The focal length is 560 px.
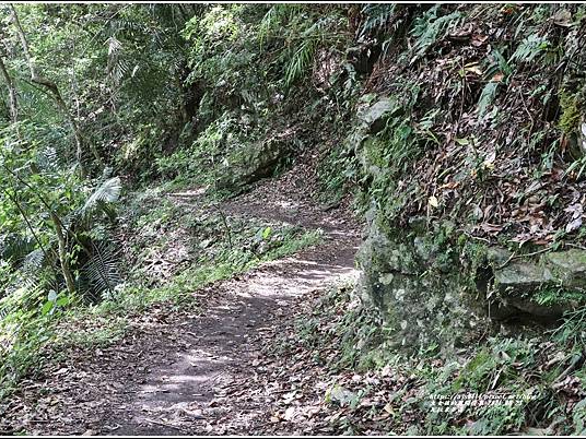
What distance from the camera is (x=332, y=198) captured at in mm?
12799

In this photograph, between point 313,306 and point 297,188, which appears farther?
point 297,188

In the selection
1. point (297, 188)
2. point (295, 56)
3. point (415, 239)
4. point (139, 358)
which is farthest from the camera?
point (297, 188)

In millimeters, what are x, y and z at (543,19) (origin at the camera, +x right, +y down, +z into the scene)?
(2163, -1730, 4846)

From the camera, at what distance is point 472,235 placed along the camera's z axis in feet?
14.6

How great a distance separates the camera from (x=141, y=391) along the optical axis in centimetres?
517

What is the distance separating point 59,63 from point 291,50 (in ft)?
31.2

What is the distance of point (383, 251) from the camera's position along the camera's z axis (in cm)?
521

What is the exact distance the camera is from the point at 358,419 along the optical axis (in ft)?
13.3

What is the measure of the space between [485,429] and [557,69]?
2.89m

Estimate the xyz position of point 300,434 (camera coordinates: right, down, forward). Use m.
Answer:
(0.05, 1.59, 4.12)

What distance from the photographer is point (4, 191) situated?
7.91m

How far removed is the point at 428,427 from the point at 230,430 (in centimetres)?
153

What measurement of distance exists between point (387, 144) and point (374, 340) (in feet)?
6.91

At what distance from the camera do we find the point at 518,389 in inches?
143

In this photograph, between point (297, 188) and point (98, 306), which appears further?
point (297, 188)

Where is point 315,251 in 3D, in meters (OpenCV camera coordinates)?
(0.41, 0.59, 10.14)

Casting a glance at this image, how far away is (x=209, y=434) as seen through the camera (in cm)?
427

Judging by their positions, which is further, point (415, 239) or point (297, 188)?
point (297, 188)

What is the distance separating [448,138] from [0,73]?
11555mm

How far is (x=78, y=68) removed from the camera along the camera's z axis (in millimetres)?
17190

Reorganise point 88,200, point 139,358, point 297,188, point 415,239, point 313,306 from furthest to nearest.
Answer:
1. point 297,188
2. point 88,200
3. point 313,306
4. point 139,358
5. point 415,239

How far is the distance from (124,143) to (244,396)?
688 inches
